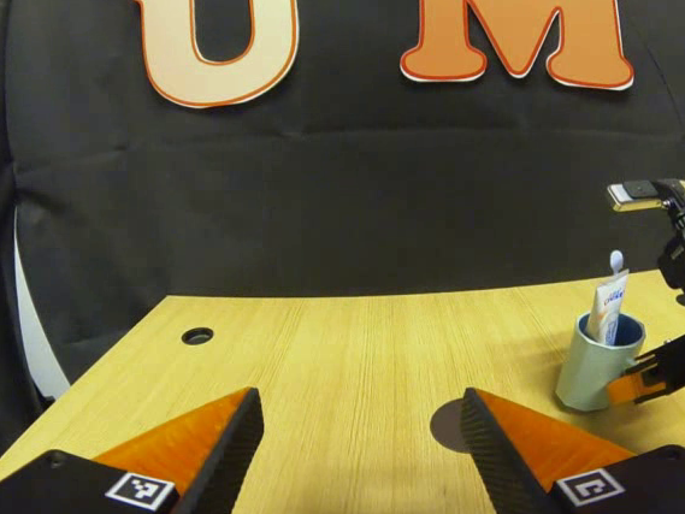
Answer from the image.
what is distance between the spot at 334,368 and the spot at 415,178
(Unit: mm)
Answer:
350 millimetres
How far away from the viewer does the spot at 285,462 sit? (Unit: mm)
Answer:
366 millimetres
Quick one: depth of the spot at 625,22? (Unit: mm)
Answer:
386 millimetres
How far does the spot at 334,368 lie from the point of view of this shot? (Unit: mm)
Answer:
528 millimetres
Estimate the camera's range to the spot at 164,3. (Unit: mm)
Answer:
459 millimetres
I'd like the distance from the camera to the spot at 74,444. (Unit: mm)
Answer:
352 millimetres
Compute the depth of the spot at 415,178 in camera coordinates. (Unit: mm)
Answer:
586 millimetres
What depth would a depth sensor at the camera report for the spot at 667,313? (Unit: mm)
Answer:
514 millimetres
